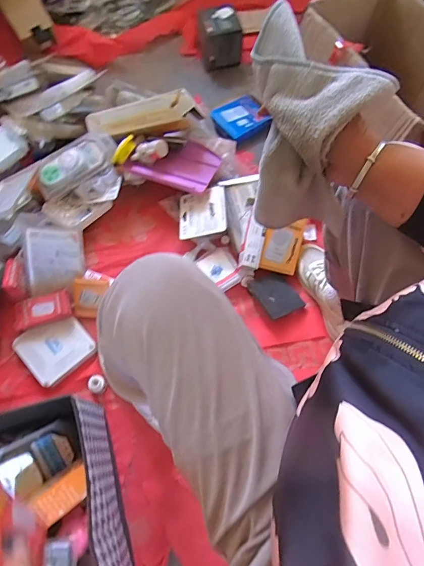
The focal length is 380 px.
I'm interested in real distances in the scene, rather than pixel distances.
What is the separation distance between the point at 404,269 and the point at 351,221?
85 millimetres

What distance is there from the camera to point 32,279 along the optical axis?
815mm

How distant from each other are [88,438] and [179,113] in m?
0.692

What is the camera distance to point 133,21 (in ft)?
4.061

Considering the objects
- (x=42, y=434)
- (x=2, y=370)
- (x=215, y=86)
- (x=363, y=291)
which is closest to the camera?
(x=363, y=291)

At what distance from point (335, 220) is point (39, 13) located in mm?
1213

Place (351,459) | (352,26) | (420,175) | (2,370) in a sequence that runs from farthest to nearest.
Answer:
(352,26)
(2,370)
(420,175)
(351,459)

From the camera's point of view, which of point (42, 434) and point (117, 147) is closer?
point (42, 434)

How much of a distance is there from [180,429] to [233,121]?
0.906 m

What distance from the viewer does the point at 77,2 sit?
50.24 inches

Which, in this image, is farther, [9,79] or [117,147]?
[9,79]

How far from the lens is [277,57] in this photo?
368mm

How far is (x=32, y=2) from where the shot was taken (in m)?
1.131

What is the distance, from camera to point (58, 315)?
2.541 ft

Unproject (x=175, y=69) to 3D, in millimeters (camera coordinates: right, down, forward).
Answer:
(-117, -681, 1218)

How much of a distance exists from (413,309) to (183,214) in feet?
2.254

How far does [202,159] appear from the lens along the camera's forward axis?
3.101 ft

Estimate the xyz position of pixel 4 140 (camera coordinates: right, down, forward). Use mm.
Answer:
(-502, -343, 918)

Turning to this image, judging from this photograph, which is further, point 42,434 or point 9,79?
point 9,79

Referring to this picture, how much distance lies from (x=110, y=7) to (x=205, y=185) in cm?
84.6

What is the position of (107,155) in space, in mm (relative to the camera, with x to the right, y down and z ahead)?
(-246, -300, 899)

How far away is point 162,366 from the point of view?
13.42 inches

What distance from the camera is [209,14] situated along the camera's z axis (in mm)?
1120
